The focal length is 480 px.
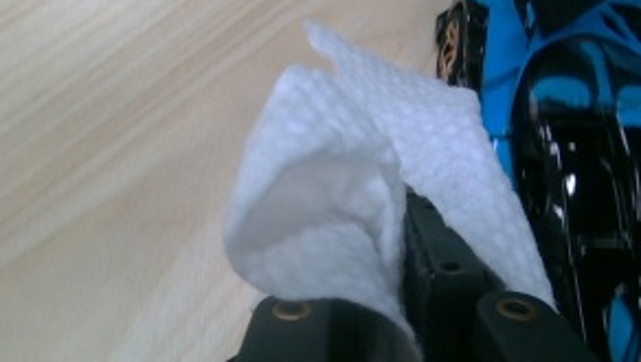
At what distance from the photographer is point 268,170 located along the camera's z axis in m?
0.082

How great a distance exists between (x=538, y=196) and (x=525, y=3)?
5.7 centimetres

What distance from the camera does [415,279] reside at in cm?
7.4

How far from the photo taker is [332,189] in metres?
0.083

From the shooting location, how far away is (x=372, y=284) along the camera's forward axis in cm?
7.5

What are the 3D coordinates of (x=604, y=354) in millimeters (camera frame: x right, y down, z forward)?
(51, 31, 82)

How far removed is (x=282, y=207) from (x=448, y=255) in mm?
29

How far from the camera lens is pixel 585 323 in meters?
0.083

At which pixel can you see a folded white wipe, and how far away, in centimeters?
[350, 161], 8.3 centimeters

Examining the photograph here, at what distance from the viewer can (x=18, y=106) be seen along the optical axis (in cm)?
12.8

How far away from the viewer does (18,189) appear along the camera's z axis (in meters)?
0.118

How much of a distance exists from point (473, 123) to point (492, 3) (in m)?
0.039

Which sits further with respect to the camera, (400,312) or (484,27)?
(484,27)

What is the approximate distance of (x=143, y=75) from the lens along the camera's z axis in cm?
13.3

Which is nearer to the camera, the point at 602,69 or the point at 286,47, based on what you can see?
the point at 602,69

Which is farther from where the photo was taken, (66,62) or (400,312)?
(66,62)

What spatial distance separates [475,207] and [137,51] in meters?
0.103

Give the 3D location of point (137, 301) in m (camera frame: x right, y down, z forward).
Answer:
(-0.042, 0.028, 0.109)

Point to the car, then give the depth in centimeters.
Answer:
(635,181), 8.9 centimeters
